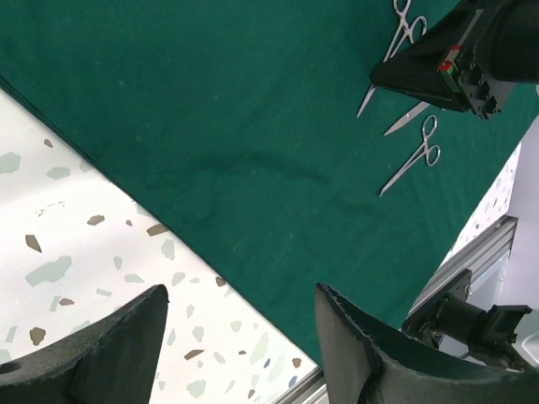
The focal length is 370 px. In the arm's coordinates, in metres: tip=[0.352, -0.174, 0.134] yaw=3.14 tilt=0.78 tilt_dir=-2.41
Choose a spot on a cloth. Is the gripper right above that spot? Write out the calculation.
Cloth: pixel (214, 108)
Going straight down, the gripper lands at: (136, 212)
Error right in the image ≈ 0.059 m
Error up in the image ≈ 0.065 m
Image right, in the arm's axes = (cos(yaw), sin(yaw)) = (cos(3.14), sin(3.14)) = (-1.000, 0.002)
Image up, in the arm's axes = (-sin(yaw), cos(yaw)) = (-0.002, -1.000)
Move = error right × image right + error up × image up = 0.059 × (-1.000, 0.002) + 0.065 × (-0.002, -1.000) = (-0.059, -0.065) m
Target = tip + move = (0.352, -0.174) + (-0.059, -0.065) = (0.293, -0.239) m
Distance to move = √((-0.059)² + (-0.065)²) = 0.088 m
Lined up (within 0.02 m)? 0.088 ≥ 0.02, so no
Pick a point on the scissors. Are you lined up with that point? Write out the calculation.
Scissors: pixel (430, 153)
Going straight down, the gripper lands at: (136, 212)
Error right in the image ≈ 0.366 m
Error up in the image ≈ 0.008 m
Image right, in the arm's axes = (cos(yaw), sin(yaw)) = (cos(3.14), sin(3.14)) = (-1.000, 0.002)
Image up, in the arm's axes = (-sin(yaw), cos(yaw)) = (-0.002, -1.000)
Move = error right × image right + error up × image up = 0.366 × (-1.000, 0.002) + 0.008 × (-0.002, -1.000) = (-0.366, -0.007) m
Target = tip + move = (0.352, -0.174) + (-0.366, -0.007) = (-0.014, -0.181) m
Distance to move = √((-0.366)² + (-0.007)²) = 0.366 m
Lined up (within 0.02 m)? 0.366 ≥ 0.02, so no
